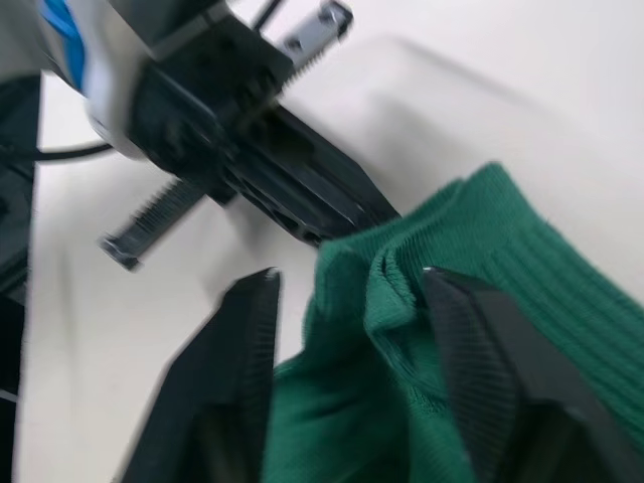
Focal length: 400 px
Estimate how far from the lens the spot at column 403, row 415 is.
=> 10.6 cm.
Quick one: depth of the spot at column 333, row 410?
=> 10.7 cm.
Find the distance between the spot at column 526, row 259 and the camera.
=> 10.8 cm.
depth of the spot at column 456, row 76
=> 19.7 cm.
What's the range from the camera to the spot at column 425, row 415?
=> 9.8 cm.
